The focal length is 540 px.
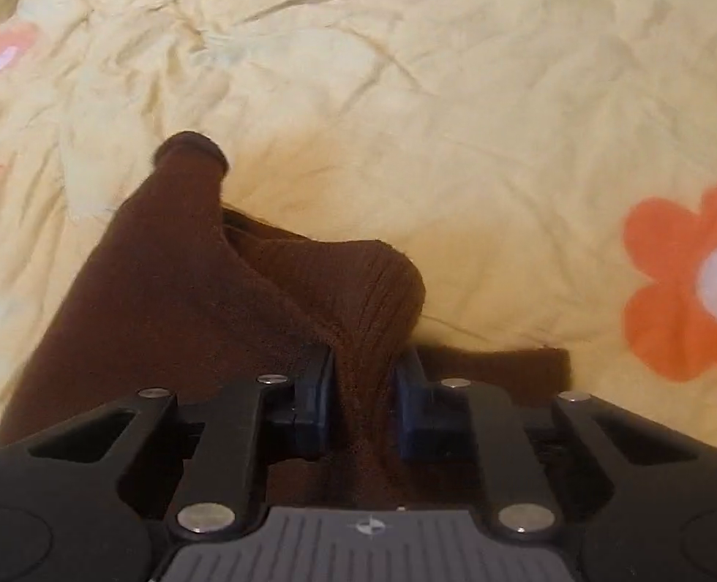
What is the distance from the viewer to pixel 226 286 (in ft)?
0.535

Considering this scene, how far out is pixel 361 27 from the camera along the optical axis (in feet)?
0.955

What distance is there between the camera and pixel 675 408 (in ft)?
0.496

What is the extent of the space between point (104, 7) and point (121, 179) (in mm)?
247

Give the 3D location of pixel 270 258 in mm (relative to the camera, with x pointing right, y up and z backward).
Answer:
(-28, 10, -173)

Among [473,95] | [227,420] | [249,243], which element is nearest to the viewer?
[227,420]

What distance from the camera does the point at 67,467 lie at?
64 mm

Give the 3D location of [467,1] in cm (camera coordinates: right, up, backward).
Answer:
(6.5, 17.2, -28.9)

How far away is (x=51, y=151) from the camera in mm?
287

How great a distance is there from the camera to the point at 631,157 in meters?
0.206

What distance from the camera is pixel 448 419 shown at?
0.093 metres

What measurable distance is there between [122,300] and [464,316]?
0.374ft

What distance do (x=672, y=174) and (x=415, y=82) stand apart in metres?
0.132

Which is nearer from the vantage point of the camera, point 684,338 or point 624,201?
point 684,338

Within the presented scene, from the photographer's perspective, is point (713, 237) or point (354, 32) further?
point (354, 32)

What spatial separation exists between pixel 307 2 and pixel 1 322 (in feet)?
0.869

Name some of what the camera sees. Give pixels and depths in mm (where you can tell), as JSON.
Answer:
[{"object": "rolled cuff", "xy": [189, 156]}, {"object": "brown sweater", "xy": [200, 298], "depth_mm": 163}]

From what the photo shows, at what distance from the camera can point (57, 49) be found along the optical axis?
1.199 ft
